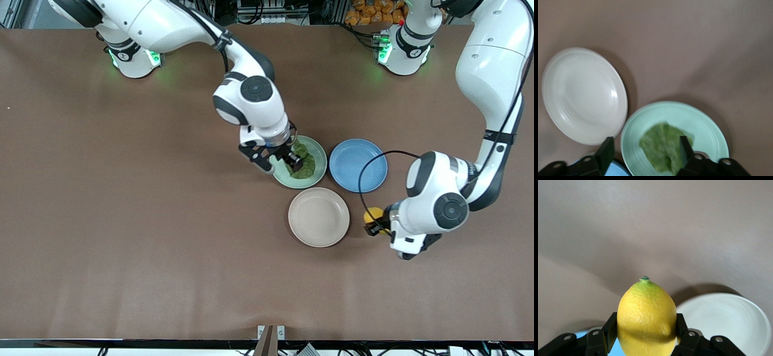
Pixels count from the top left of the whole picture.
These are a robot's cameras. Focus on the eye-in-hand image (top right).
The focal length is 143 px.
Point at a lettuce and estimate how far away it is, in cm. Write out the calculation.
Location: (663, 146)
Edge pixels: (654, 168), (675, 127)
Apparent span = √((675 - 654)² + (168 - 127)²) = 46 px
Real span ≈ 8.5 cm
Distance = focal length × real span / apparent span = 143 × 8.5 / 46 = 26.4 cm
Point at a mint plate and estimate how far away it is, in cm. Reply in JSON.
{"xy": [702, 123], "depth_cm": 24.4}
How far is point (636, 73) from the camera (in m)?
0.270
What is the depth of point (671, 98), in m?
0.263
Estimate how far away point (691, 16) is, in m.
0.229
